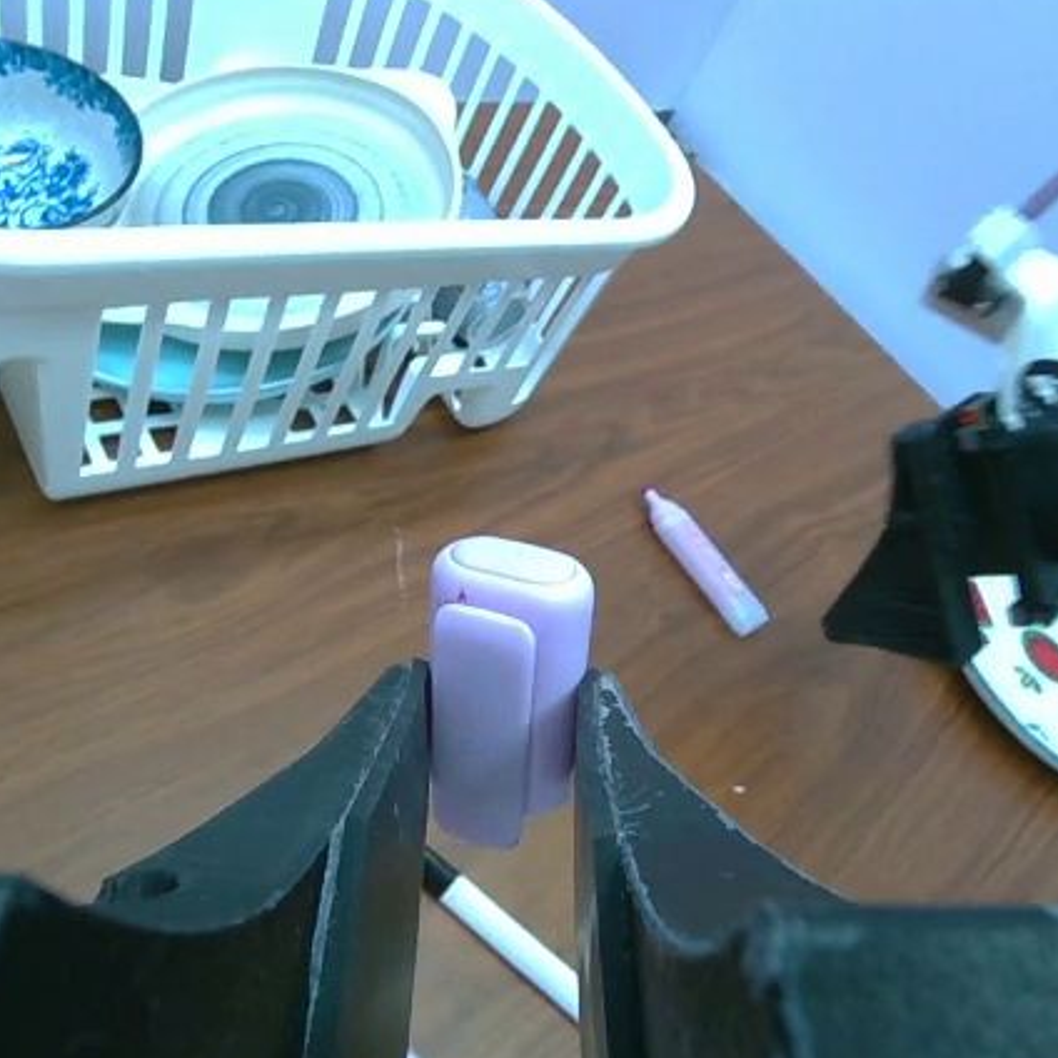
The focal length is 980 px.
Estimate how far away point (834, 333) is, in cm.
79.6
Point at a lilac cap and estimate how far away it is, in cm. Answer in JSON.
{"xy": [507, 600], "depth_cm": 13.2}
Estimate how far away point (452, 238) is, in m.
0.361
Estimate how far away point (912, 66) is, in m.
0.800
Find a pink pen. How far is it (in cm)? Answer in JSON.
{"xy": [674, 525], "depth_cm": 54.5}
